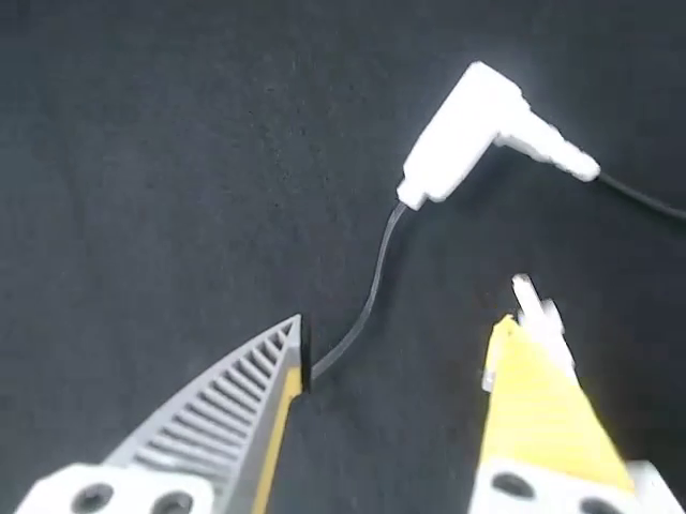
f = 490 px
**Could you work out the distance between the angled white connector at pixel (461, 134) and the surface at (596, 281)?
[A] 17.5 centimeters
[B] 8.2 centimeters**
B

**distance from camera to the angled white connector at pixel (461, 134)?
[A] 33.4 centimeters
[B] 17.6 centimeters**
B

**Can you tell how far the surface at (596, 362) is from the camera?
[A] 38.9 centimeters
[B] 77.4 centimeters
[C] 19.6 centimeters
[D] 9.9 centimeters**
C

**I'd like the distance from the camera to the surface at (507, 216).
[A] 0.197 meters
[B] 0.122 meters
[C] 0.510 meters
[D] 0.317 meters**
A

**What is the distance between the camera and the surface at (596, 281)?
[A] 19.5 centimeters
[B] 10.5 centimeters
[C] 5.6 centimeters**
A

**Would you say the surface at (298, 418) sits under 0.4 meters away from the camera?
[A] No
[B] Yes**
B

